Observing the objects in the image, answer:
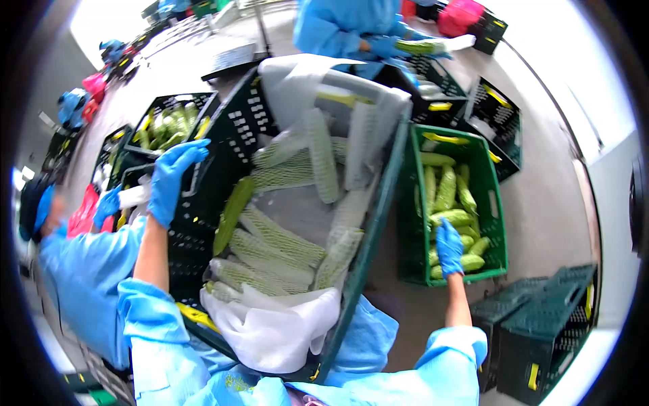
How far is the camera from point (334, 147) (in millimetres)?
561

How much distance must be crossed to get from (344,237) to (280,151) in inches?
11.70

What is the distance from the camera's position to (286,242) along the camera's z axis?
21.80 inches

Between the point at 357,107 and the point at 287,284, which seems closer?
the point at 357,107

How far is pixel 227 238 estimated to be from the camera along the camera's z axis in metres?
0.525

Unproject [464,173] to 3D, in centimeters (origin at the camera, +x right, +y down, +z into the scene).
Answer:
(64.1, -15.0, 83.4)

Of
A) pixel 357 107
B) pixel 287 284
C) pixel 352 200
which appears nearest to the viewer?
pixel 357 107

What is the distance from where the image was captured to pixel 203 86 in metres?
1.252

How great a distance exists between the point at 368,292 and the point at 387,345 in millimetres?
603

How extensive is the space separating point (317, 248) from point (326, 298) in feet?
0.643

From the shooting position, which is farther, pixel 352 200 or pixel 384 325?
pixel 352 200

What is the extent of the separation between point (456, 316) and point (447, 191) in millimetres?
521

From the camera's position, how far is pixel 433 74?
3.229 ft

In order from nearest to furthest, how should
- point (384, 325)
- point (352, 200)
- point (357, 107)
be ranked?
point (384, 325) < point (357, 107) < point (352, 200)

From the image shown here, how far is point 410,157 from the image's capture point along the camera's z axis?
0.805 metres

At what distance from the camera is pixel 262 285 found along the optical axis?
0.484m

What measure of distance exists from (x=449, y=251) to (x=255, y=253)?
20.27 inches

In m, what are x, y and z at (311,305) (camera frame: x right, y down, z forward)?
(-0.031, 0.172, 0.329)

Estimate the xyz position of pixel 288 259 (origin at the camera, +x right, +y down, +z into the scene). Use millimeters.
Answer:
(-111, 145, 541)

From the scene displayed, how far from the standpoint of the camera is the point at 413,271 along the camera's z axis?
28.19 inches

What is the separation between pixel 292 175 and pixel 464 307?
594 millimetres

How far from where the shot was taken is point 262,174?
0.593m
